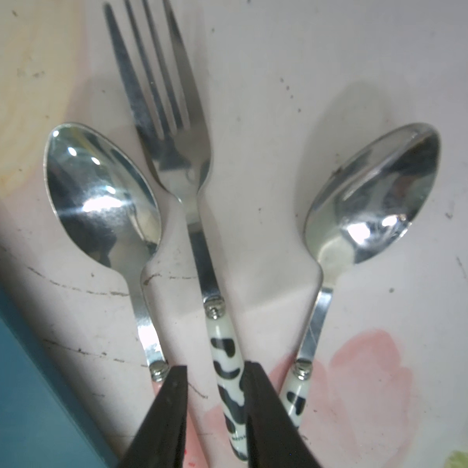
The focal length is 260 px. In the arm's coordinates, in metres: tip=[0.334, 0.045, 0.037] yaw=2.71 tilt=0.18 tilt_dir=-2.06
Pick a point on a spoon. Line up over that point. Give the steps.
Spoon: at (368, 202)
Spot straight below the gripper: (214, 350)
Offset right in the image ≈ 0.048 m
Offset up in the image ≈ 0.061 m
Image right, in the arm's axes = (cos(yaw), sin(yaw)) = (cos(2.71), sin(2.71)) = (-0.908, 0.418)
Image up, in the arm's axes = (-sin(yaw), cos(yaw)) = (-0.418, -0.908)
Move = offset right × image right + offset up × image up = 0.048 × (-0.908, 0.418) + 0.061 × (-0.418, -0.908) = (-0.069, -0.035) m
Goal = tip + move = (0.334, 0.045) + (-0.069, -0.035) = (0.265, 0.010) m
Length of the move = √((-0.069)² + (-0.035)²) = 0.077 m
Lined up before the move (within 0.02 m)? 0.077 ≥ 0.02, so no
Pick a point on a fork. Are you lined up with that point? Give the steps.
Fork: at (176, 145)
Spot straight below the gripper: (214, 350)
Offset right in the image ≈ -0.013 m
Offset up in the image ≈ 0.076 m
Image right, in the arm's axes = (cos(yaw), sin(yaw)) = (cos(2.71), sin(2.71)) = (-0.908, 0.418)
Image up, in the arm's axes = (-sin(yaw), cos(yaw)) = (-0.418, -0.908)
Move = offset right × image right + offset up × image up = -0.013 × (-0.908, 0.418) + 0.076 × (-0.418, -0.908) = (-0.020, -0.074) m
Goal = tip + move = (0.334, 0.045) + (-0.020, -0.074) = (0.314, -0.029) m
Length of the move = √((-0.020)² + (-0.074)²) = 0.077 m
Lined up (within 0.02 m)? 0.077 ≥ 0.02, so no
